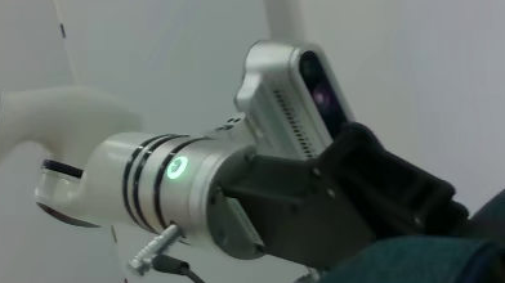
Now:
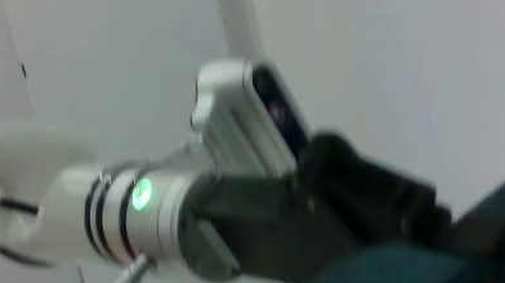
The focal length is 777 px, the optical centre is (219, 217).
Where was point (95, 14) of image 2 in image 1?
out of view
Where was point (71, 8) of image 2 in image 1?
out of view
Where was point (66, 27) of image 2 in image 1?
out of view
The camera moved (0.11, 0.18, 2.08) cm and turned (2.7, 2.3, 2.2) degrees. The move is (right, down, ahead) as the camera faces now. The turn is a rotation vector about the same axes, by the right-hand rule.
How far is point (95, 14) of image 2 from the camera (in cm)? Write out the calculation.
Match in image 1: out of view, so can't triangulate
Depth by eye: about 139.1 cm
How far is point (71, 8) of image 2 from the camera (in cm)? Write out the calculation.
Match in image 1: out of view, so can't triangulate
Depth by eye: about 138.6 cm
